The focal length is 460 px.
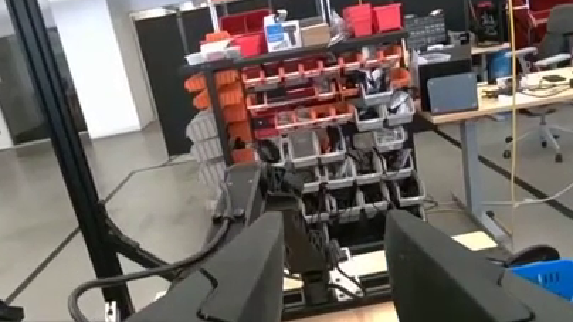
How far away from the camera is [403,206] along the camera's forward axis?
2.539 metres

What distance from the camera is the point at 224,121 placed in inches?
109.78

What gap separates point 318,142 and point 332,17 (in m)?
0.667

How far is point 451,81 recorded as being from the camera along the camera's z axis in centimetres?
230.6

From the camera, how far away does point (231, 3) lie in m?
4.286

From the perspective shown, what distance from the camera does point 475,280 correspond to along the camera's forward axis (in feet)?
0.229

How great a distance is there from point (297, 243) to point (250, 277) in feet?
2.341

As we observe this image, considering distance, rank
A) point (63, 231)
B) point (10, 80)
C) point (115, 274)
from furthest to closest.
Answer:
point (10, 80) → point (63, 231) → point (115, 274)

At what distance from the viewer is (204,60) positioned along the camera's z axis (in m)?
2.718

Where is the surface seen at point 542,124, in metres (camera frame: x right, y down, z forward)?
(2.172, -0.313, 3.835)

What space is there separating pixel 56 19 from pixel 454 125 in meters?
4.718

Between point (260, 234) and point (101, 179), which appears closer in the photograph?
point (260, 234)

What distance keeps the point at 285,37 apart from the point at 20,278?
237.5 centimetres

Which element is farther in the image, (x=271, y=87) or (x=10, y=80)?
(x=10, y=80)

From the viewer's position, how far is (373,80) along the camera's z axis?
7.705 ft

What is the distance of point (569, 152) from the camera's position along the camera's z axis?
361.9cm

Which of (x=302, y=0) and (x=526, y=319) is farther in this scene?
(x=302, y=0)

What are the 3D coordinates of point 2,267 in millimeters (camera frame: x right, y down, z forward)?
(-2039, 763, 3280)

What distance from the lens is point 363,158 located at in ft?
8.341

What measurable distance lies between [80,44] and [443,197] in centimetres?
449.7

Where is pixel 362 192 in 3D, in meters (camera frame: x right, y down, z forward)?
(0.422, 0.173, 2.542)

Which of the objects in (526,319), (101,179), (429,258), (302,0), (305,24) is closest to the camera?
(526,319)

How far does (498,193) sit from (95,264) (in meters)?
2.960
